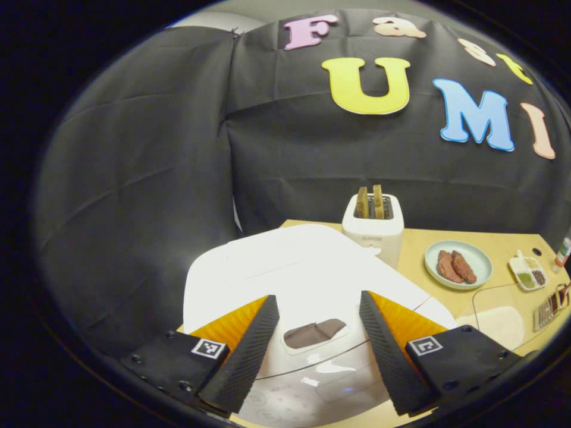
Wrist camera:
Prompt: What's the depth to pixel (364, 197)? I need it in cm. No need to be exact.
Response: 44 cm

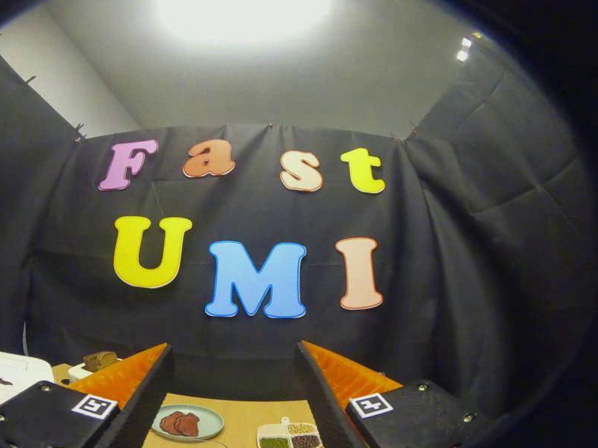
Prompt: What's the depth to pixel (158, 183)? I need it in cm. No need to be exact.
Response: 90 cm

